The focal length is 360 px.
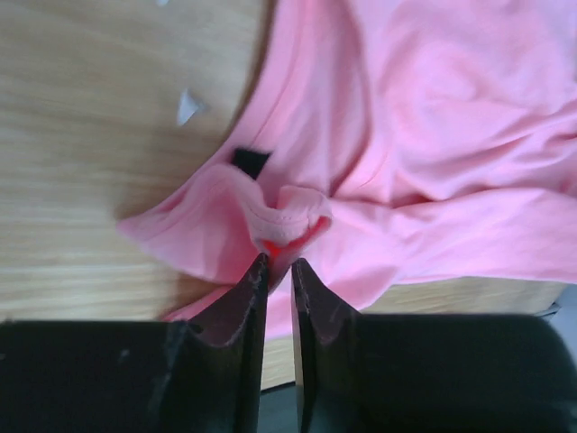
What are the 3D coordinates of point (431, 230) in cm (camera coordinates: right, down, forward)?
(10.8, 0.9, 26.8)

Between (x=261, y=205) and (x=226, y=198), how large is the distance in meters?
0.017

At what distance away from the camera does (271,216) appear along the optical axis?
0.540 ft

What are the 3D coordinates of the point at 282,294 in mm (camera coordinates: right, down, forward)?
(-4, 47, 218)

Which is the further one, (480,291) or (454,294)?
(480,291)

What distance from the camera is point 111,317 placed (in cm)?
18.4

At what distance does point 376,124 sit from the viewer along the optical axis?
7.62 inches

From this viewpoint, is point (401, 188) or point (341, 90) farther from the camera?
point (401, 188)

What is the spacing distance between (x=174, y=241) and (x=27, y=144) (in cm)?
6.9

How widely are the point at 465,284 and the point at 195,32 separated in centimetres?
38.4

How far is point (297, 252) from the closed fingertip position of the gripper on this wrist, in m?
0.020

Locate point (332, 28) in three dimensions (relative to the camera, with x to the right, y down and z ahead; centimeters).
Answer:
(1.9, -8.6, 16.0)

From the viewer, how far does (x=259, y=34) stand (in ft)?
0.474

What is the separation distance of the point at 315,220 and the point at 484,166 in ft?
0.527

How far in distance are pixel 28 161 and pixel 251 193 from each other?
0.284ft

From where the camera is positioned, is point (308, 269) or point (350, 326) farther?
point (308, 269)

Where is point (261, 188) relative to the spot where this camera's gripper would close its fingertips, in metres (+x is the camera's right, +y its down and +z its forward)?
(-0.011, -0.034, 0.031)

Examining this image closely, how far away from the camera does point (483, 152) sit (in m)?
0.260

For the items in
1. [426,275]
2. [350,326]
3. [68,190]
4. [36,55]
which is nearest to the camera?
[350,326]

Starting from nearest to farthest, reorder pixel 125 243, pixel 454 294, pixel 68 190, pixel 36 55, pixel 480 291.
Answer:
pixel 36 55
pixel 68 190
pixel 125 243
pixel 454 294
pixel 480 291

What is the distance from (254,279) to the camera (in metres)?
0.114

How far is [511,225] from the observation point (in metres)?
0.326

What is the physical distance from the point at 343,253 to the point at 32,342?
206 mm

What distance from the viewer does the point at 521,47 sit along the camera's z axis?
220mm

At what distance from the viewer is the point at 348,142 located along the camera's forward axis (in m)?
0.194

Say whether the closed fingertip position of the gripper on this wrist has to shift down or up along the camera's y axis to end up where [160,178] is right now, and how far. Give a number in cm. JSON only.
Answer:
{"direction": "up", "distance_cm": 3.6}

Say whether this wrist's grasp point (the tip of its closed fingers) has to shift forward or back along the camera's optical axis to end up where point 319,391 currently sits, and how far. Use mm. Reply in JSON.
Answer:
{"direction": "back", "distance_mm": 91}
